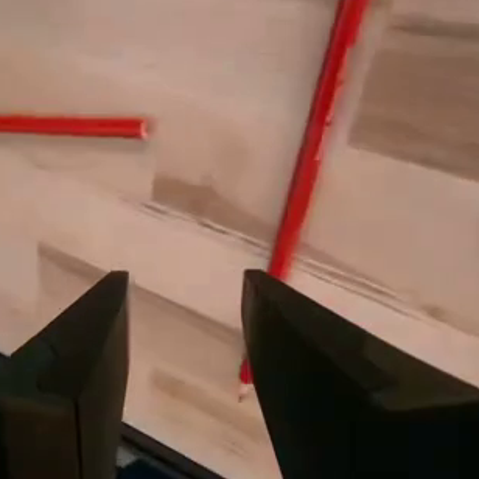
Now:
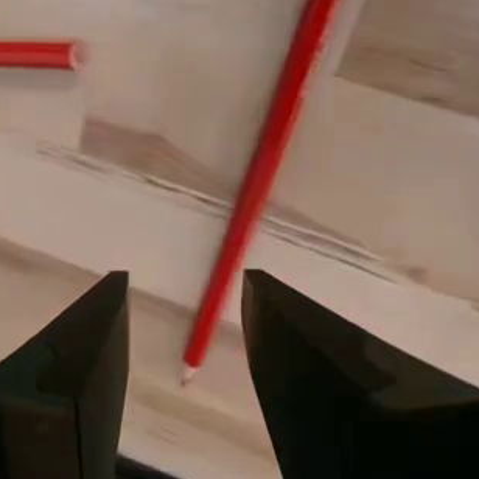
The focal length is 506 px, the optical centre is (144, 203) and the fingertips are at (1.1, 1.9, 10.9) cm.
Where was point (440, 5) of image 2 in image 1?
[426, 86]
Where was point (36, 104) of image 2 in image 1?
[119, 164]
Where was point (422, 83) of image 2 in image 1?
[418, 148]
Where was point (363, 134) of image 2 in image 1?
[375, 190]
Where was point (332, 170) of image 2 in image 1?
[353, 219]
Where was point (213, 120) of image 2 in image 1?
[253, 177]
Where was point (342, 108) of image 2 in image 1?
[357, 168]
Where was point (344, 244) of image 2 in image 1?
[370, 284]
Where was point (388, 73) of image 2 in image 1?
[389, 141]
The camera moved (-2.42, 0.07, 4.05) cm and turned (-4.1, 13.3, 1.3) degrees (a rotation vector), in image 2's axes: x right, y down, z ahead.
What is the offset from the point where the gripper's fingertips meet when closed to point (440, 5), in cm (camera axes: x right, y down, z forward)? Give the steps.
Match in image 1: (426, 86)
Lens distortion: small
Corrected for the turn = (426, 86) rotated by (4.1, -13.3, -1.3) degrees = (288, 55)
Shift in x = 288 - 440 = -152 px
Pixels from centre = 288 - 144 = 144 px
Depth = (focal length * move right - pixels from centre * move ahead) / shift = (506 * (-2.42) - 144 * 4.05) / (-152) = (-1224.52 - 583.2) / (-152) = -1807.72 / (-152) = 11.9 cm
Right of the camera = (x - centre x) * depth / focal length = (440 - 144) * 11.9 / 506 = 7.0 cm
Down from the camera = (y - centre y) * depth / focal length = (5 - 203) * 11.9 / 506 = -4.7 cm
Offset = (right, down, depth) - fingertips = (7.0, -4.7, 11.9) - (1.1, 1.9, 10.9) = (5.9, -6.6, 1.0) cm
Is that point where the fingertips would close? no
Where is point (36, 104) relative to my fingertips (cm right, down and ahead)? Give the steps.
Match in image 1: (119, 164)
Lens distortion: small
Corrected for the turn = (119, 164) rotated by (4.1, -13.3, -1.3) degrees = (-4, 127)
Shift in x = -4 - 36 = -40 px
Pixels from centre = -4 - 144 = -148 px
Depth = (focal length * move right - pixels from centre * move ahead) / shift = (506 * (-2.42) - (-148) * 4.05) / (-40) = (-1224.52 - (-599.4)) / (-40) = -625.12 / (-40) = 15.6 cm
Right of the camera = (x - centre x) * depth / focal length = (36 - 144) * 15.6 / 506 = -3.3 cm
Down from the camera = (y - centre y) * depth / focal length = (104 - 203) * 15.6 / 506 = -3.1 cm
Offset = (right, down, depth) - fingertips = (-3.3, -3.1, 15.6) - (1.1, 1.9, 10.9) = (-4.4, -5.0, 4.7) cm
Is that point where the fingertips would close? no
